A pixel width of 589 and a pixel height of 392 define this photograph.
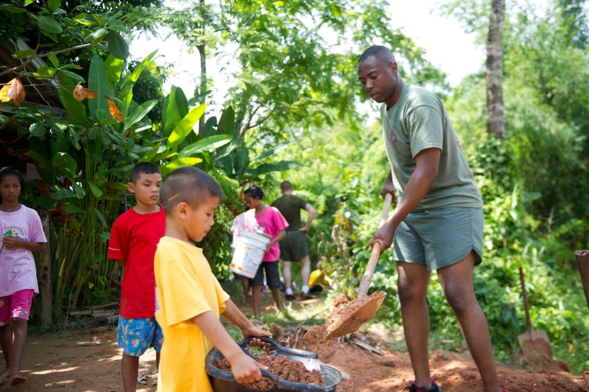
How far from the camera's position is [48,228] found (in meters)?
5.73

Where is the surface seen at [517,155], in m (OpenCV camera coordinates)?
(5.93, -1.09, 13.87)

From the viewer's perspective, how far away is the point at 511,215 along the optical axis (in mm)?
6980

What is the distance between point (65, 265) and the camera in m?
5.80

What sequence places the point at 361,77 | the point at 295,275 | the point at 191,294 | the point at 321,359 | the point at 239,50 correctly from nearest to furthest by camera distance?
1. the point at 191,294
2. the point at 361,77
3. the point at 321,359
4. the point at 239,50
5. the point at 295,275

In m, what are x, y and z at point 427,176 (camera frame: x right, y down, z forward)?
(0.74, -0.11, 2.91)

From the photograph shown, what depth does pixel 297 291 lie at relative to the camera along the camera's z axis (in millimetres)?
9516

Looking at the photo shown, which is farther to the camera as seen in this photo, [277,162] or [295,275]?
[295,275]

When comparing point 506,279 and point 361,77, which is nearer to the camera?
point 361,77

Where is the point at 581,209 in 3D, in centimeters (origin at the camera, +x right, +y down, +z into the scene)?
(800, 38, 1454)

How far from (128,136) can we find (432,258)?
154 inches

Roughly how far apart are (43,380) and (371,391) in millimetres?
2373

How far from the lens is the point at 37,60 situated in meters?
4.93

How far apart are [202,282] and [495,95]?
24.2 ft

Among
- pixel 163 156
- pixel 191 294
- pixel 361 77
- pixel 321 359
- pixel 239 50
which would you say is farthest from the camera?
pixel 239 50

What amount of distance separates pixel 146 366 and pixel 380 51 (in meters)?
2.96

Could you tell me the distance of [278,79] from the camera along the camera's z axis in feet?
26.5

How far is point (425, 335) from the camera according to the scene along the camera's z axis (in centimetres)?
330

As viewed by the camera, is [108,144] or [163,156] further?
[163,156]

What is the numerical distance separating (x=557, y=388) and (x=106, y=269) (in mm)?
4830

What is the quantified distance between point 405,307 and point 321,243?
481 centimetres

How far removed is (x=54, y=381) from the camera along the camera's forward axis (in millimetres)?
3787

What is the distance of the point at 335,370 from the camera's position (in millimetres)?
2088
